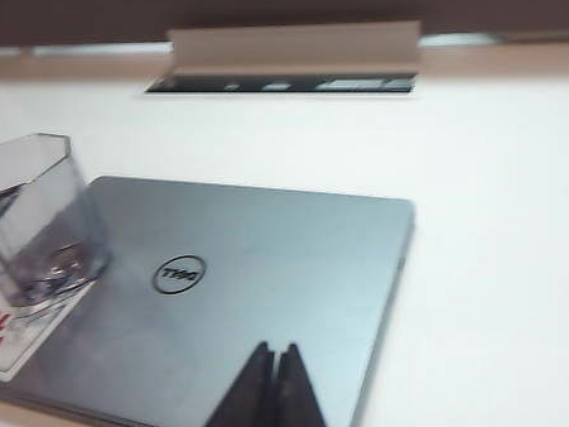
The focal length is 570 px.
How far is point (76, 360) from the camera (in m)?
0.384
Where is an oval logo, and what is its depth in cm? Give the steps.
Location: (177, 276)
Endpoints: (154, 287), (203, 262)
Span in the image = sqrt((203 - 154)^2 + (287 - 262)^2) = 55 px
Actual span: about 4.0 cm
Depth = focal length * actual span / span in the image = 570 * 4.0 / 55 = 41.5 cm
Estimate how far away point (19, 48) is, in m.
1.052
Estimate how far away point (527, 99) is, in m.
0.638
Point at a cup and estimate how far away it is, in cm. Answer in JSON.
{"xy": [29, 219], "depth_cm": 39.0}
